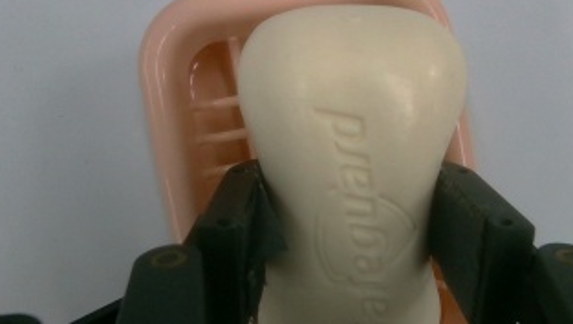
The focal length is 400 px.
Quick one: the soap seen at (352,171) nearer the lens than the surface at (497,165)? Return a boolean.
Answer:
True
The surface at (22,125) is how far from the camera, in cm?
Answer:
12.8 centimeters
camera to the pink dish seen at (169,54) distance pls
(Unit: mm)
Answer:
104 millimeters
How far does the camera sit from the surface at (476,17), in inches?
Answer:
5.6 inches
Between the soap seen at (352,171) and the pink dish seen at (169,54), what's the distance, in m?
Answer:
0.059 meters
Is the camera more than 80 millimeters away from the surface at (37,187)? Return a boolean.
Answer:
True
